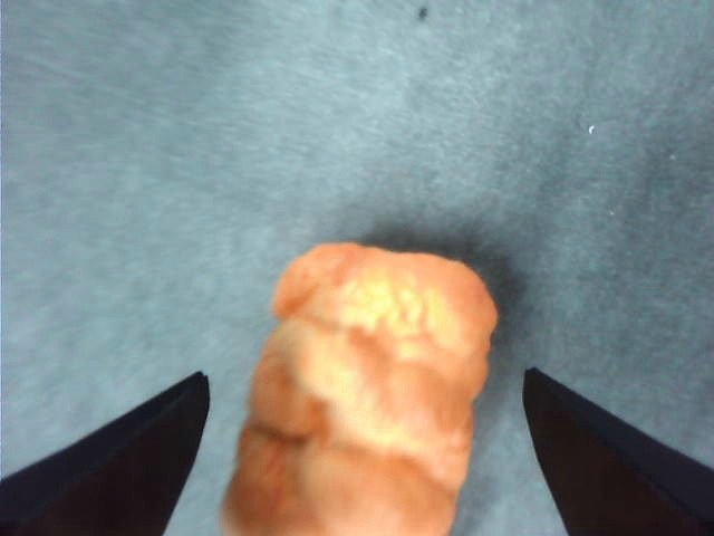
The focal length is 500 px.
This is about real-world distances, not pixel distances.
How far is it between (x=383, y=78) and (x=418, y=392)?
0.10m

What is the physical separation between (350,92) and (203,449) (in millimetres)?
119

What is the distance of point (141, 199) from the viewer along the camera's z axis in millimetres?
163

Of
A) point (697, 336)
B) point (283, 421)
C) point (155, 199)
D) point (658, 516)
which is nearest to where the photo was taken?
point (658, 516)

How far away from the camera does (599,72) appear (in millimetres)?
153

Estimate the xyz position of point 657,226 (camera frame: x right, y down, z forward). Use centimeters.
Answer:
(8.5, -1.2, 14.7)

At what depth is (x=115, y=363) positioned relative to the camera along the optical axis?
0.519ft

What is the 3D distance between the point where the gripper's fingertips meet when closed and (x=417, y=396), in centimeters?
2.0

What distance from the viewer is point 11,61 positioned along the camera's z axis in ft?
0.57

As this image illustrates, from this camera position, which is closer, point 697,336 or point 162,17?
point 697,336

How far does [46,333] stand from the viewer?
0.530 ft

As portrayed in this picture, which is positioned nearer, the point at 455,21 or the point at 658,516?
the point at 658,516

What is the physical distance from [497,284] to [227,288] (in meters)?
0.08

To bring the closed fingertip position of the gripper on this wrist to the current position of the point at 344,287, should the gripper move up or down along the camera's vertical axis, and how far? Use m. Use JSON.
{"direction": "up", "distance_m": 0.025}

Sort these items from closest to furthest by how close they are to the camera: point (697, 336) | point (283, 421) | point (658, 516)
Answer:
point (658, 516) < point (283, 421) < point (697, 336)

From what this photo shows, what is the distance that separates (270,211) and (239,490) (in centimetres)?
8.3

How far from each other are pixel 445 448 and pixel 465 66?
11.4 cm

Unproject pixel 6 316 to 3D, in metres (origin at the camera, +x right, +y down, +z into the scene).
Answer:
(-0.117, 0.016, 0.164)

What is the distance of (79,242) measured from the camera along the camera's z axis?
0.537 feet

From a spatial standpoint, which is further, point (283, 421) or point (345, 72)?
point (345, 72)

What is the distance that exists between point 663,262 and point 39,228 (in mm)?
194

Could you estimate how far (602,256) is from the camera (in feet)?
0.48

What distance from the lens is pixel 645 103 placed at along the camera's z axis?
15.1cm

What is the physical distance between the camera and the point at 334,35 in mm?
163

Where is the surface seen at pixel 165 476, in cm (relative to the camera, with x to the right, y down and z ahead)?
(-4.0, 4.2, 10.1)

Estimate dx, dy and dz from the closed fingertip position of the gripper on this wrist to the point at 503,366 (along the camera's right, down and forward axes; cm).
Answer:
(3.9, 0.0, 2.4)

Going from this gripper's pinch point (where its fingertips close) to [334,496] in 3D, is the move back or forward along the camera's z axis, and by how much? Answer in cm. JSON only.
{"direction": "back", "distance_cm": 2.5}
